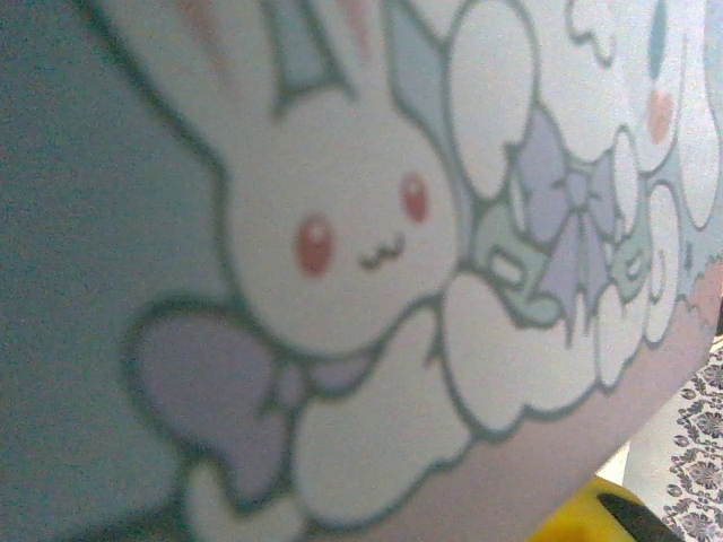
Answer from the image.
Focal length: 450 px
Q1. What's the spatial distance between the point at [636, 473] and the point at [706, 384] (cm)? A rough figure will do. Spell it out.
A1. fourteen centimetres

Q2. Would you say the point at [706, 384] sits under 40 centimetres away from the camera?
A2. nope

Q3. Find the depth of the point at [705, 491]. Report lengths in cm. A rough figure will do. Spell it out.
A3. fifty-two centimetres

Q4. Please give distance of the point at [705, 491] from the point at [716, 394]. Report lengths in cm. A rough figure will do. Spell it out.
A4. eleven centimetres

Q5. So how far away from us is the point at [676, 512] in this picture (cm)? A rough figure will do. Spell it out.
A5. fifty-three centimetres

